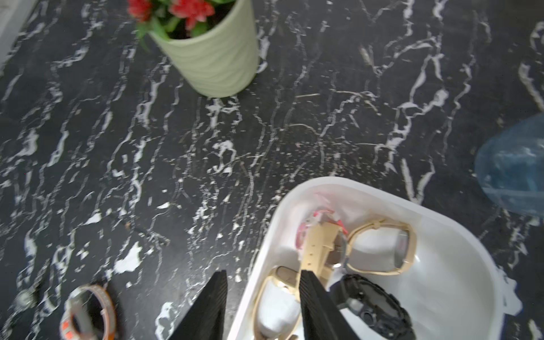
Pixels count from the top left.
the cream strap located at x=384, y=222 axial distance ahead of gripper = 8.7 cm
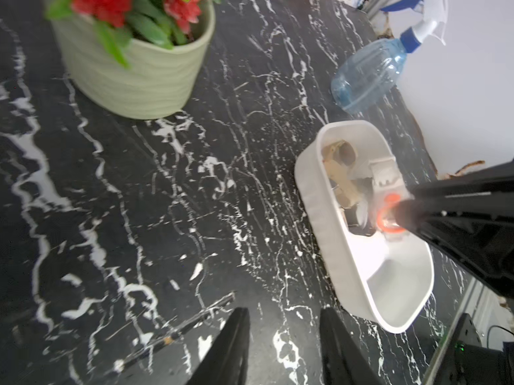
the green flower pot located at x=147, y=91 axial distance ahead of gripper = 12.7 cm
